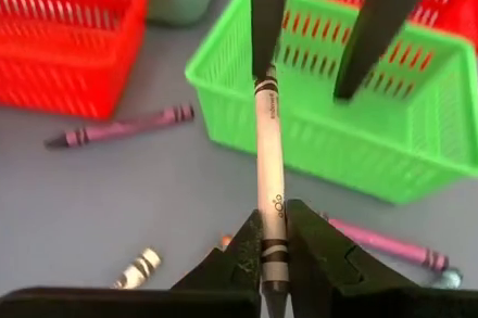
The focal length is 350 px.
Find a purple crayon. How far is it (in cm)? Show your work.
Position in the image: (175, 115)
Edge pixels: (46, 145), (193, 111)
Size in pixels = sqrt((193 - 46)^2 + (145 - 111)^2) = 151 px
Actual size ≈ 9.0 cm
Depth = focal length * actual size / size in pixels = 350 * 9.0 / 151 = 20.9 cm
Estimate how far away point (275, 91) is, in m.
0.124
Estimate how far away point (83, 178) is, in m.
0.198
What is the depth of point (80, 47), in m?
0.258
